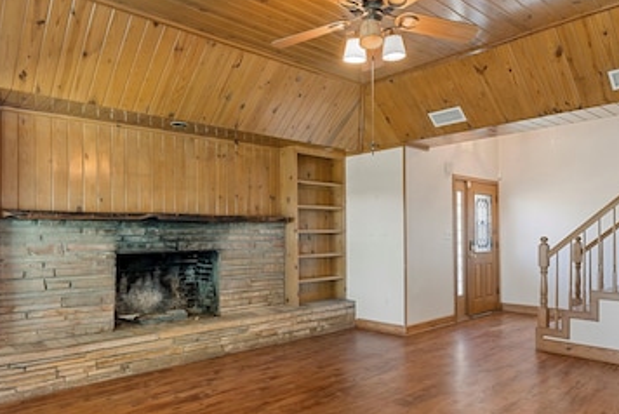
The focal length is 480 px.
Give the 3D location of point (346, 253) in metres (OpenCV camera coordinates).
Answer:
(0.53, 0.66, 6.67)

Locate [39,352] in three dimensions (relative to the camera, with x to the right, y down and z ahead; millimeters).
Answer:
(-2211, 1200, 3969)

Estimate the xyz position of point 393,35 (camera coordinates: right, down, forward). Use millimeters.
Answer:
(516, -1028, 2959)

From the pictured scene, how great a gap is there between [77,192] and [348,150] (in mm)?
3366

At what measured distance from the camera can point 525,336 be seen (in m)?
5.76

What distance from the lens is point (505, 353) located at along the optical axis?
4967 millimetres

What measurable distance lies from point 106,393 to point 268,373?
1.37 meters

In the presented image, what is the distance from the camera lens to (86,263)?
467cm

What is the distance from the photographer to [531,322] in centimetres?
662

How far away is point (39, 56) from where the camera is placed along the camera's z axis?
3.77 metres

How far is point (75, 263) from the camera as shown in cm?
461

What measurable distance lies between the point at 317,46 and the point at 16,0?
230 centimetres

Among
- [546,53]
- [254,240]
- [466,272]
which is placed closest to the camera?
[546,53]

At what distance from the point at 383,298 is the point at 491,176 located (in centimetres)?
299

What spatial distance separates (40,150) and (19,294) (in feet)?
4.29

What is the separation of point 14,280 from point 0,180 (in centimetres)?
88

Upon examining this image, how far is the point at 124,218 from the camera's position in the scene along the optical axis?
4.67 m

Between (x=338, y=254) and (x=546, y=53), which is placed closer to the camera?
(x=546, y=53)

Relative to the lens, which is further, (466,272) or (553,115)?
(466,272)

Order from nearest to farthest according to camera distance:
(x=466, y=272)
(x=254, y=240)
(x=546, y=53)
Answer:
(x=546, y=53), (x=254, y=240), (x=466, y=272)

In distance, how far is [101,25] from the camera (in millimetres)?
3735

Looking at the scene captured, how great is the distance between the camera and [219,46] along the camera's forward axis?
14.2 ft
